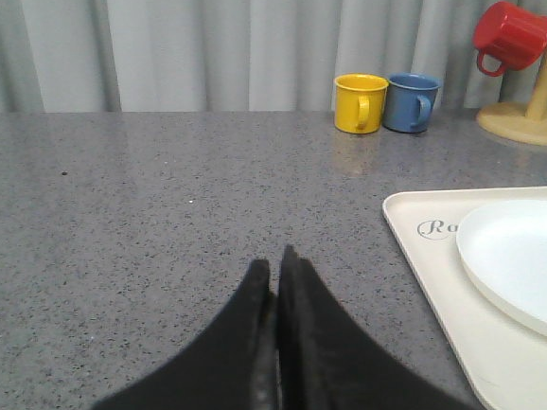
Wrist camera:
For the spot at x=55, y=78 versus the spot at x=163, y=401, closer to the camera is the spot at x=163, y=401.
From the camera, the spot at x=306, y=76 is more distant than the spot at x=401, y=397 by 26.0 inches.
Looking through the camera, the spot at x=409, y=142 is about 25.1 inches away.
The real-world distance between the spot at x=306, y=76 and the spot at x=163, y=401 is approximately 27.7 inches.
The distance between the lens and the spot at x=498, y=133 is 25.8 inches.
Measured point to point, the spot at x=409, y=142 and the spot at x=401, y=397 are 24.0 inches apart.
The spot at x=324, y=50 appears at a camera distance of 27.7 inches.
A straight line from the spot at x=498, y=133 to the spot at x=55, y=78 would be 25.7 inches long.
